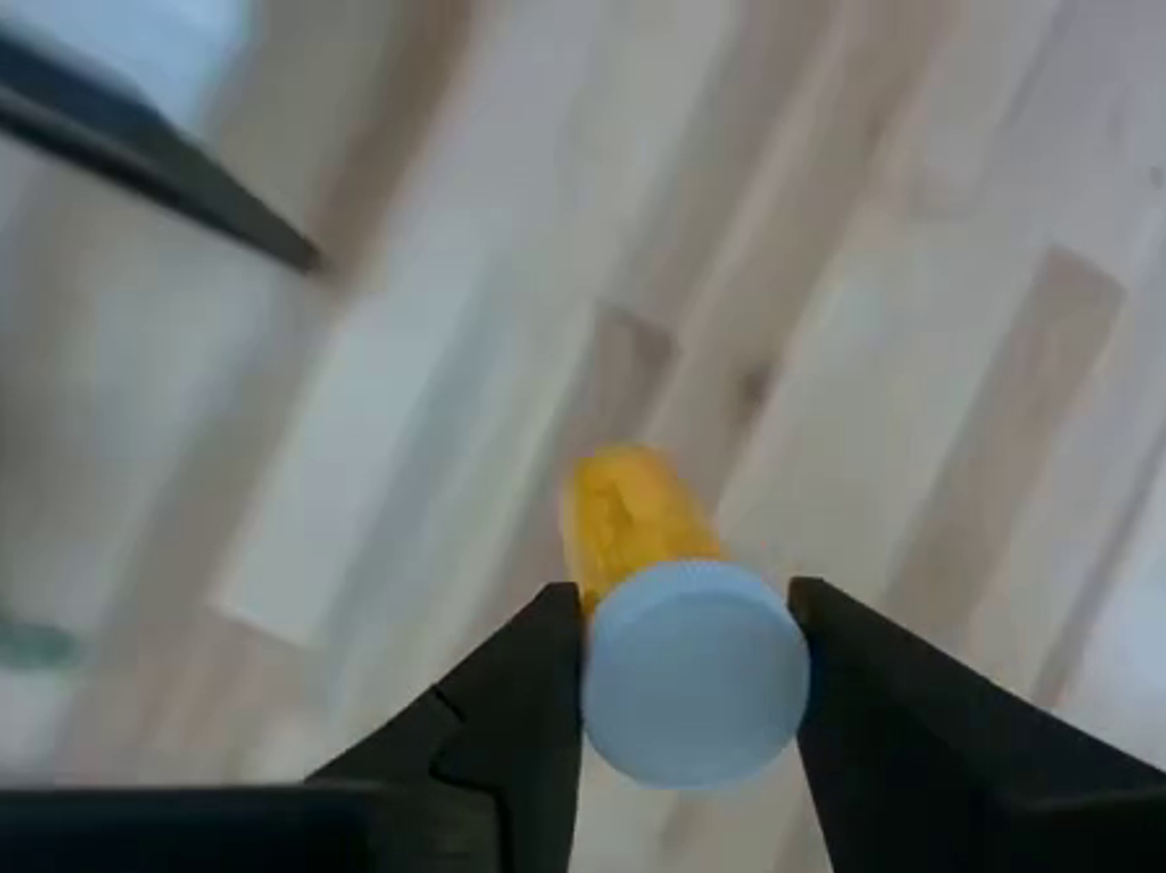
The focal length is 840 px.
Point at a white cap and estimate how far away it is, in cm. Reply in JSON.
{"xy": [694, 671], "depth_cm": 9.0}
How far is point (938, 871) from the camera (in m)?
0.067
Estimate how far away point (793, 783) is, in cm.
38.8
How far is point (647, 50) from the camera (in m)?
0.351
